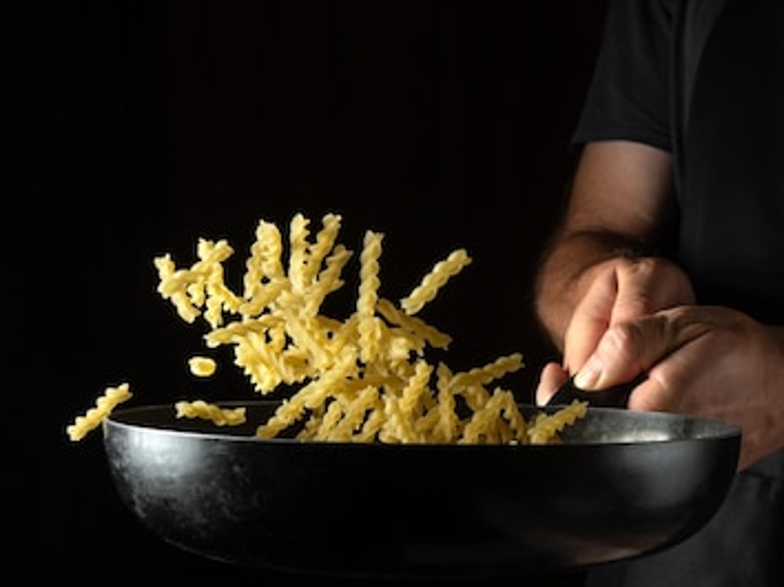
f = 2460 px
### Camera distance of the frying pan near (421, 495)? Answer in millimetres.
1079

